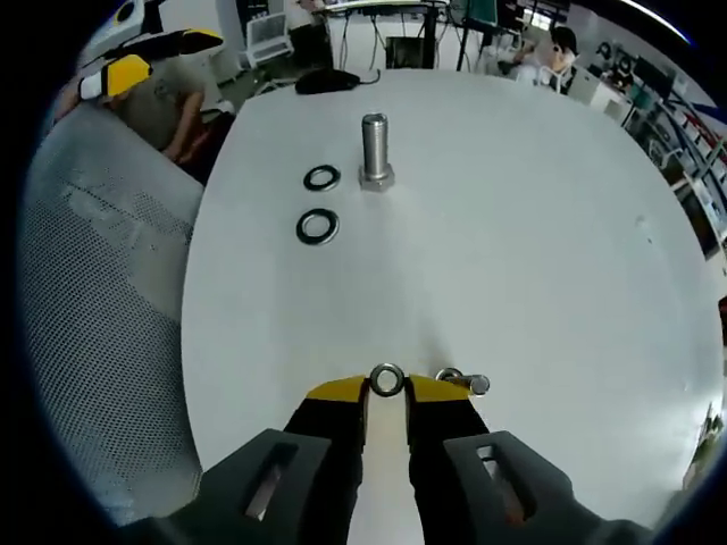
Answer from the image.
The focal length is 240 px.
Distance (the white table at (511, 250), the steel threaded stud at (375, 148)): 0.135m
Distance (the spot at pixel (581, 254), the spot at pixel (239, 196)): 0.348m
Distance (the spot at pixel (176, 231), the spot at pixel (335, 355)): 0.223m
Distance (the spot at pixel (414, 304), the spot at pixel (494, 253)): 0.078m
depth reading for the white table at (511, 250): 0.175m
